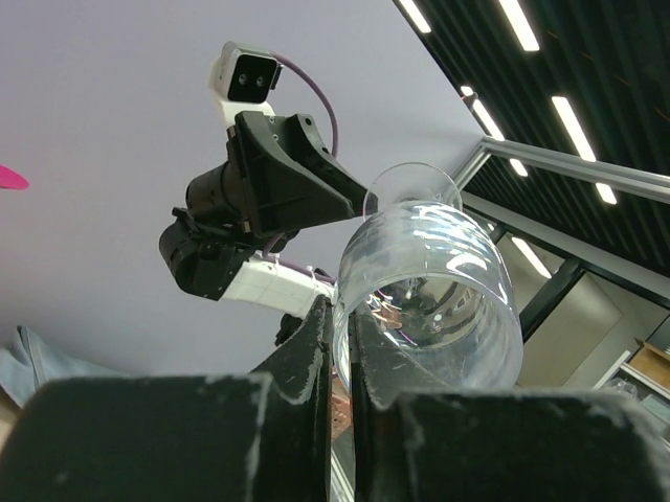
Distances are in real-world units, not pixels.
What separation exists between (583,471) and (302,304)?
0.514m

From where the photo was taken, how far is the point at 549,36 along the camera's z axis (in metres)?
2.322

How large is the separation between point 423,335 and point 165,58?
0.684 metres

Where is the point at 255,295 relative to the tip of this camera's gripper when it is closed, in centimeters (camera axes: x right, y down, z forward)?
(-10.0, 3.2, 33.3)

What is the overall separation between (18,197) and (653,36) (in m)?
2.411

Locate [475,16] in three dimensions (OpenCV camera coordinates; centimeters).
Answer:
(85.9, -149.6, 256.9)

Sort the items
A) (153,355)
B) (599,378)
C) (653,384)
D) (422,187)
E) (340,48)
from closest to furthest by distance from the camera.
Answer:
(422,187), (340,48), (153,355), (653,384), (599,378)

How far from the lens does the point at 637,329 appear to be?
12.448 ft

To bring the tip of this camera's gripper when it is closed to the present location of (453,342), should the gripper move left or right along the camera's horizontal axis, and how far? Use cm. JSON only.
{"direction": "right", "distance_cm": 4.2}

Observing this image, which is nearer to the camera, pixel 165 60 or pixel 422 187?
pixel 422 187

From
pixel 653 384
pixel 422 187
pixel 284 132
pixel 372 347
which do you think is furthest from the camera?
pixel 653 384

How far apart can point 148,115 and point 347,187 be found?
511mm

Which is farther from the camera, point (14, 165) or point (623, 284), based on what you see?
point (623, 284)

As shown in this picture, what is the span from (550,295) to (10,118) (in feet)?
15.185

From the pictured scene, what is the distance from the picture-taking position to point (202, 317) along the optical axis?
886mm

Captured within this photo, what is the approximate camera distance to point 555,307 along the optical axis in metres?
4.280

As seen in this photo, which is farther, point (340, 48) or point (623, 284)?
point (623, 284)

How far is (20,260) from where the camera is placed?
69.5 cm

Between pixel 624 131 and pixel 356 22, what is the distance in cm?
238.3

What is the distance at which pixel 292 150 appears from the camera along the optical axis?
364 millimetres

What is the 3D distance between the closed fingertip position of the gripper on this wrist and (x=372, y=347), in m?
0.055

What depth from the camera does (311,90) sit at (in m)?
0.771

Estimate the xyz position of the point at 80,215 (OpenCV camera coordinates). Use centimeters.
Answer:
(-45.2, -6.2, 70.4)

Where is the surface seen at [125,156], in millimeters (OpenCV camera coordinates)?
(-368, -163, 694)

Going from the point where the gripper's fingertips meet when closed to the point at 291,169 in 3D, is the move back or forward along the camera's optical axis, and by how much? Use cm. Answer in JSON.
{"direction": "forward", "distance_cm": 16.0}

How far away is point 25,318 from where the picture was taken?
736mm

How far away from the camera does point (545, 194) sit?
4.016 metres
